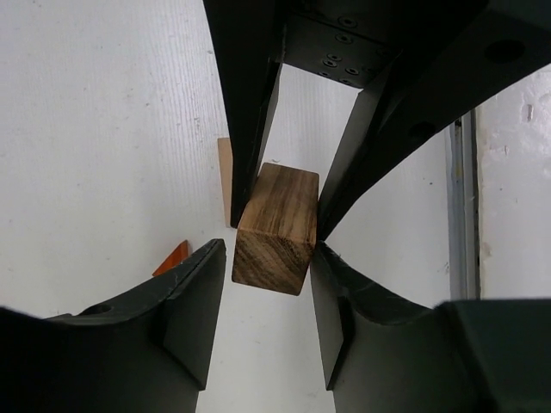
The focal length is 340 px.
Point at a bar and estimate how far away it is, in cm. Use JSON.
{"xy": [224, 172], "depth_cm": 34.2}
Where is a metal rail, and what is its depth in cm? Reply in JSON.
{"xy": [461, 216], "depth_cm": 36.2}
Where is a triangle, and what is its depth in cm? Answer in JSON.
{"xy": [173, 256], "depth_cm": 32.8}
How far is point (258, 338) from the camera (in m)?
0.364
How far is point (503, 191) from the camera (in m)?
0.357
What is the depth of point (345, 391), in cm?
7.1
